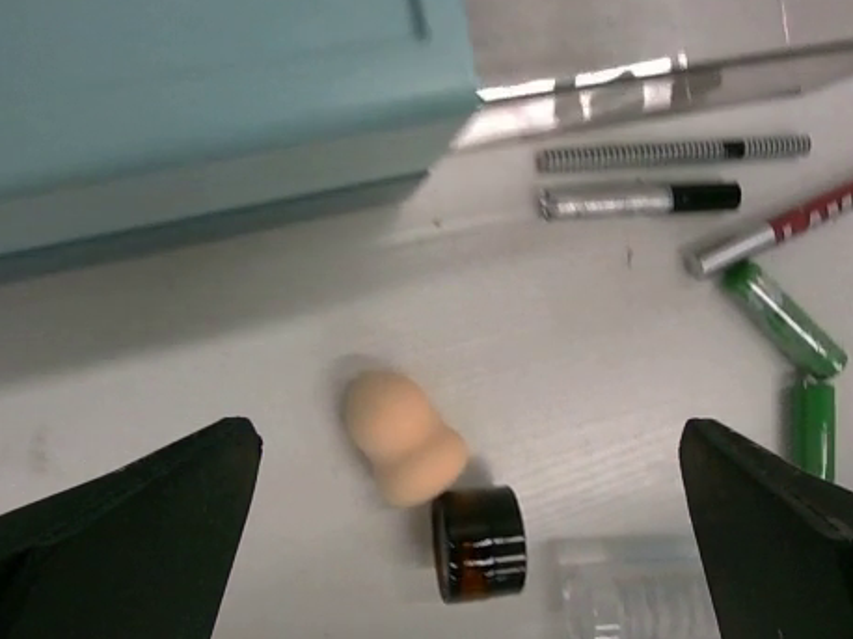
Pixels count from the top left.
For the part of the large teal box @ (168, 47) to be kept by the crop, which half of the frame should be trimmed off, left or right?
right
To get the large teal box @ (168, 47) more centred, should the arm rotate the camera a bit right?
no
